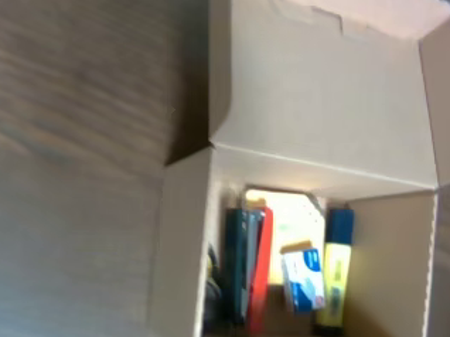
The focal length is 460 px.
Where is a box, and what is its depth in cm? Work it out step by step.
Location: (347, 111)
Endpoints: (184, 159), (439, 191)
Apparent size = √((439 - 184)² + (191 - 159)²) = 257 px
True size ≈ 19.7 cm
Distance = focal length · true size / apparent size = 460 · 19.7 / 257 = 35.3 cm
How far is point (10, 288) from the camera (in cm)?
34.2
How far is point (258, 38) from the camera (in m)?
0.319
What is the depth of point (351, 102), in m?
0.336
